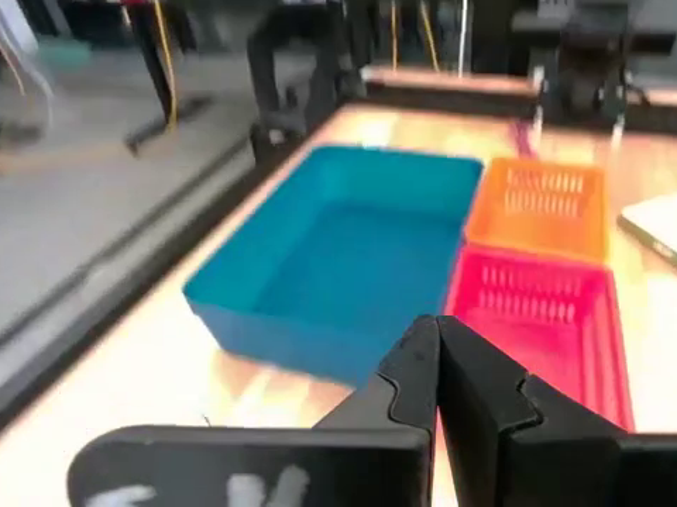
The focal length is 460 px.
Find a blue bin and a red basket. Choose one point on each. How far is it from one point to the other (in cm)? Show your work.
Blue bin: at (309, 293), depth: about 40.6 cm
Red basket: at (538, 302), depth: about 36.6 cm
Gap in the image plane: about 19.0 cm
Depth gap = 40.6 - 36.6 = 4.0 cm
Distance = sqrt(gap in the image plane^2 + depth gap^2) = sqrt(19.0^2 + 4.0^2) = 19.4 cm
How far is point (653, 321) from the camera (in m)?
0.366
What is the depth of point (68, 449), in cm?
29.6
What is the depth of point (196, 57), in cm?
378.2
